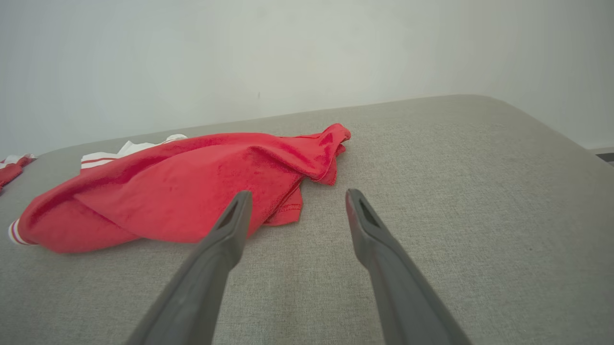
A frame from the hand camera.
Which lies at a shorter distance from the camera: point (473,142) or point (133,109)? Format: JSON
=> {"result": "point (473,142)"}
Need the farther of point (283,123) and point (326,148) from the camera. Format: JSON
=> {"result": "point (283,123)"}
Point (473,142) from point (128,241), distance in mm? Roughly is fine. Format: JSON
=> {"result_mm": 404}
Which one is deeper in the image, point (128,241) or point (356,88)? Format: JSON
=> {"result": "point (356,88)"}
Length of the straight line joining point (133,109) and point (356,88) in mm? Roughly is fine. Format: JSON
=> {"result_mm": 592}
Is point (246,176) less than 100 millimeters out from the lens? Format: JSON
=> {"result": false}
Estimate how far point (283,123) lies from point (246,176) in the physical scene. (Unit: mm) Roughly is fine. Format: JSON
=> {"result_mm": 227}
